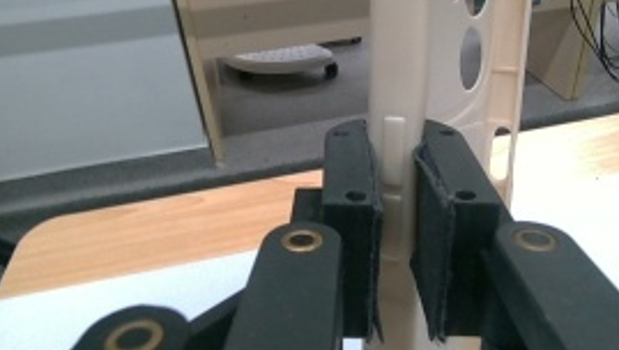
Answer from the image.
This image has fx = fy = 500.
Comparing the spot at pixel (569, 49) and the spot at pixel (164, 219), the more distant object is the spot at pixel (569, 49).
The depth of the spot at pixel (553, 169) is 38 cm.
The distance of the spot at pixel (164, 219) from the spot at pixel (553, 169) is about 30 cm.
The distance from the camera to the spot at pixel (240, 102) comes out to 179 cm.
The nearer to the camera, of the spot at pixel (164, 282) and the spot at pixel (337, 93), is the spot at pixel (164, 282).
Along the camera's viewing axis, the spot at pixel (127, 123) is 137 cm out.
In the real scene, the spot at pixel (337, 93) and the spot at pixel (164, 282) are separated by 152 cm, point to point.
